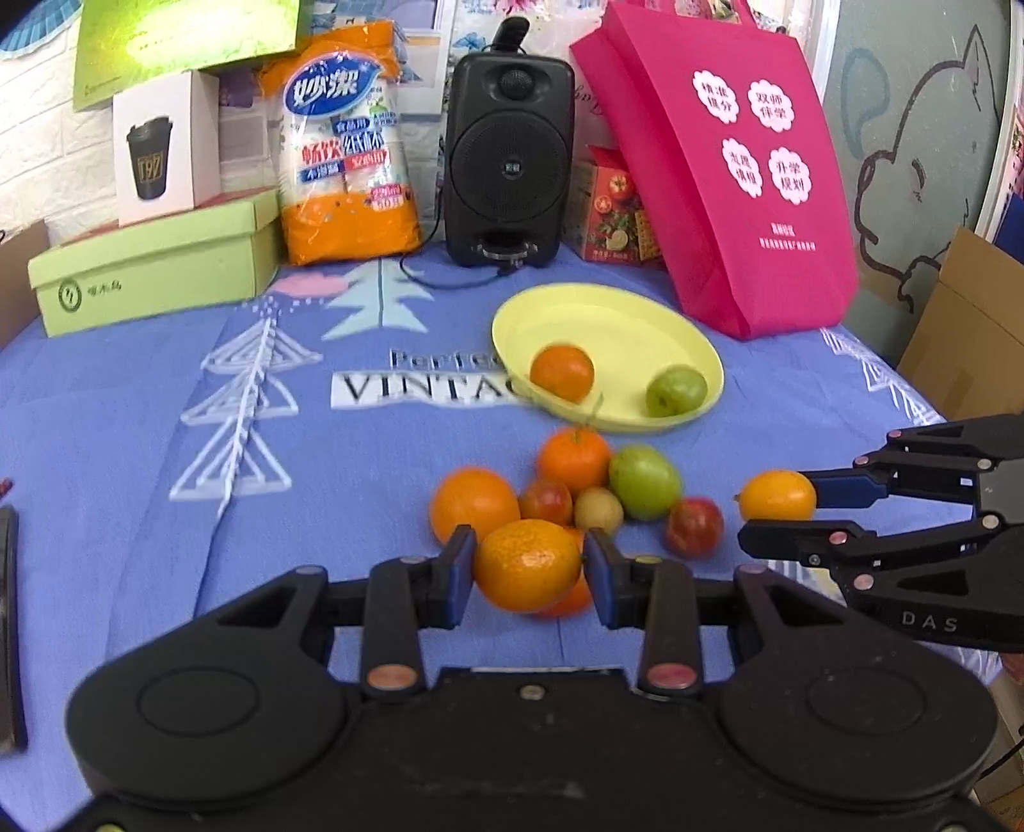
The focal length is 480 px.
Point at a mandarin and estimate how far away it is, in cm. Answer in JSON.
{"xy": [527, 565], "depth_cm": 13.4}
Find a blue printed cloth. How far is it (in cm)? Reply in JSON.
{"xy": [128, 448], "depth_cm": 22.7}
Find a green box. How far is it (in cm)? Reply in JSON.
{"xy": [154, 266], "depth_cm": 32.4}
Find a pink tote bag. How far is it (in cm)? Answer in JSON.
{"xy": [724, 173], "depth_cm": 41.6}
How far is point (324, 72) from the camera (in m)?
0.34
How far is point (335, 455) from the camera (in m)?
0.26
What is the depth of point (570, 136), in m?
0.42
